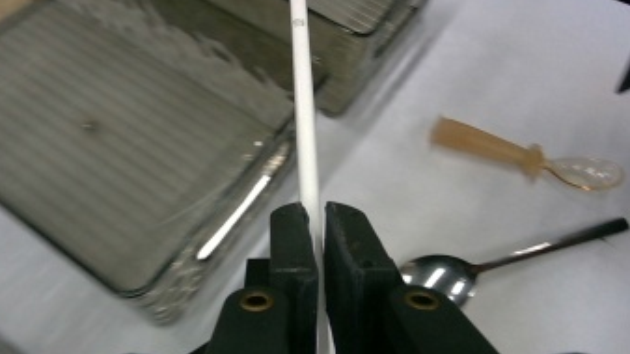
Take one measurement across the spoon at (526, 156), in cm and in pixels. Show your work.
Actual size ≈ 14.5 cm
Opposite edges: (434, 132), (621, 182)
Size in the image = √((621 - 434)² + (182 - 132)²) = 194 px
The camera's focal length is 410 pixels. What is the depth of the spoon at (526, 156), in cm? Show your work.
Depth = focal length × actual size / size in the image = 410 × 14.5 / 194 = 30.6 cm
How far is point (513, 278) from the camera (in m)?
0.253
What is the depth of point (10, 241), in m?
0.237
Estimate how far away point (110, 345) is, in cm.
21.8
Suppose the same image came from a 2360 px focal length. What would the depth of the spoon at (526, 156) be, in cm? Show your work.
Depth = focal length × actual size / size in the image = 2360 × 14.5 / 194 = 176.4 cm
